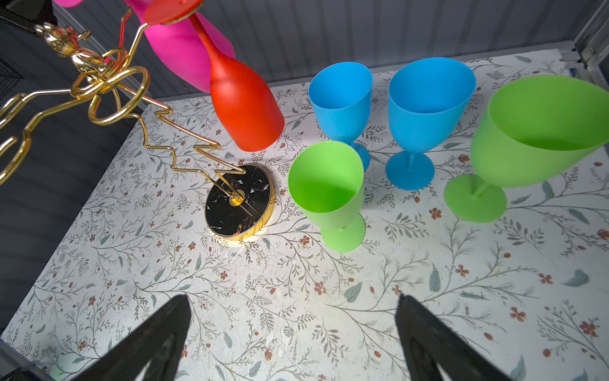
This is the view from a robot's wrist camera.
(1) What's the along-axis gap between the gripper tips and the rack at pixel 239,201?
[a] 175mm [b] 314mm [c] 562mm [d] 98mm
Solution: [b]
(2) left/right distance from the fingertips to the rack at pixel 239,201
[a] right: 106mm [b] left: 106mm
Solution: [b]
